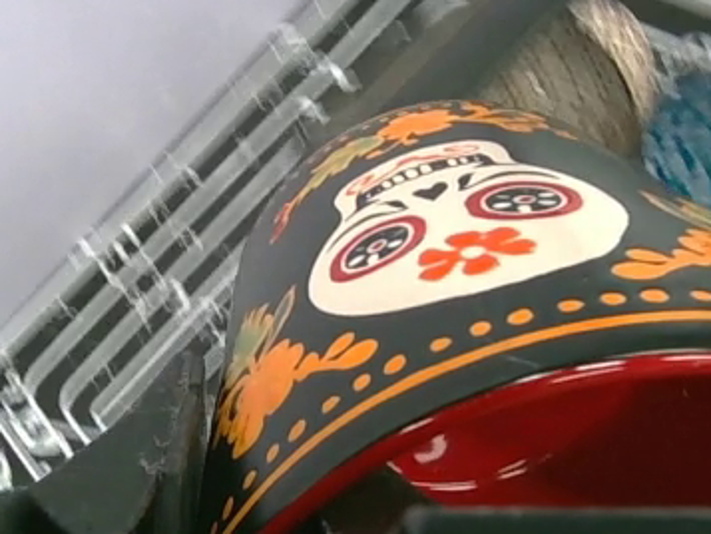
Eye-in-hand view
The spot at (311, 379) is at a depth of 9.2 centimetres.
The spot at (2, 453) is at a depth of 52.6 centimetres.
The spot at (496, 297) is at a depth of 8.8 centimetres.
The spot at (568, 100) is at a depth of 41.7 centimetres.
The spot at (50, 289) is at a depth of 57.8 centimetres.
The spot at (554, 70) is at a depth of 41.4 centimetres.
